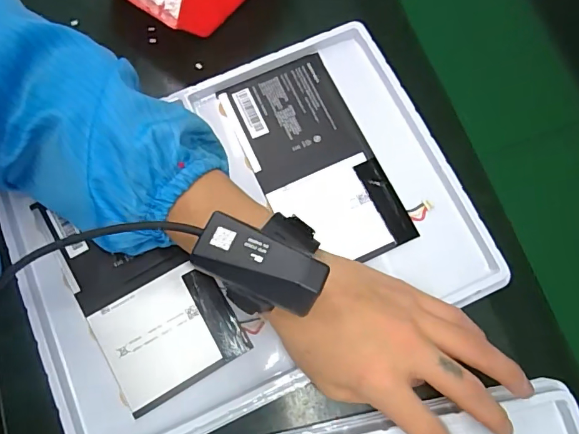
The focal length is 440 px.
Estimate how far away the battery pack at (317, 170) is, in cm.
33.8
